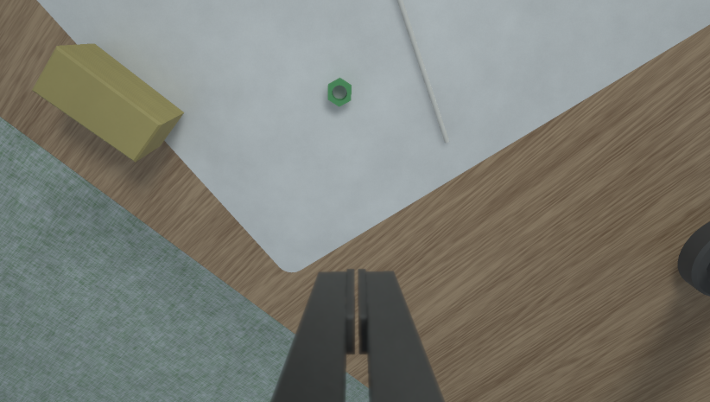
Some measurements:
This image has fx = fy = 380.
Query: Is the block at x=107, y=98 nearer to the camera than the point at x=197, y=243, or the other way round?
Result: That would be the block at x=107, y=98.
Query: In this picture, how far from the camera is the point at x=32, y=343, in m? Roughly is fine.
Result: Somewhere near 1.30 m.
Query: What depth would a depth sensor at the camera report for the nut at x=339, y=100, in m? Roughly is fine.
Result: Close to 0.32 m.
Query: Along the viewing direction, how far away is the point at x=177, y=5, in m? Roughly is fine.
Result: Depth: 0.29 m.
